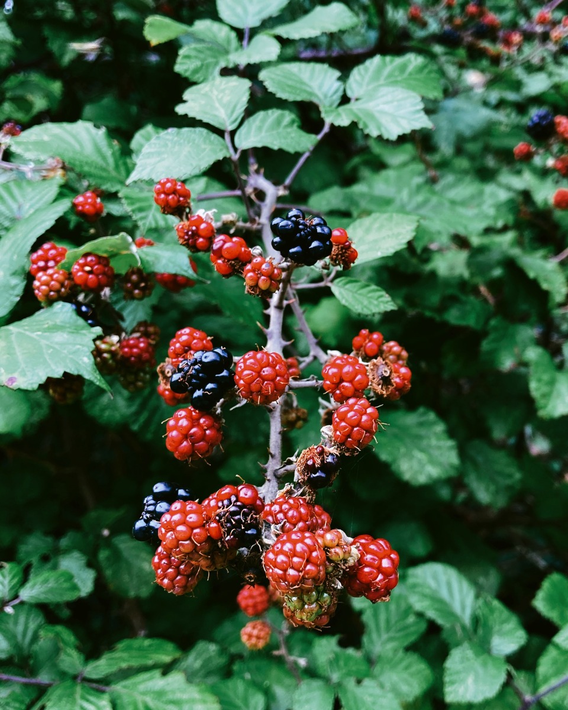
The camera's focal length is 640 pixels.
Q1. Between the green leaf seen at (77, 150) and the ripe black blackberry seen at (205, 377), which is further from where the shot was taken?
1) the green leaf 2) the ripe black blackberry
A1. 1

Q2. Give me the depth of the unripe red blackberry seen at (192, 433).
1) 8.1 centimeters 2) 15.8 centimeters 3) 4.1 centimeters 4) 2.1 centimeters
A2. 2

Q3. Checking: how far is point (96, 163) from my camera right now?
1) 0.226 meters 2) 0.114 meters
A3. 1

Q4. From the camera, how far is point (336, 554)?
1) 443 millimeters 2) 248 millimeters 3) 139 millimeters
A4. 3

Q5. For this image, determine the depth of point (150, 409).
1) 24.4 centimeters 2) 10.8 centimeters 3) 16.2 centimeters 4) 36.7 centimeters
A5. 1

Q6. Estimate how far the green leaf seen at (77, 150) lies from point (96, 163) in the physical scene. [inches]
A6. 0.3 inches.

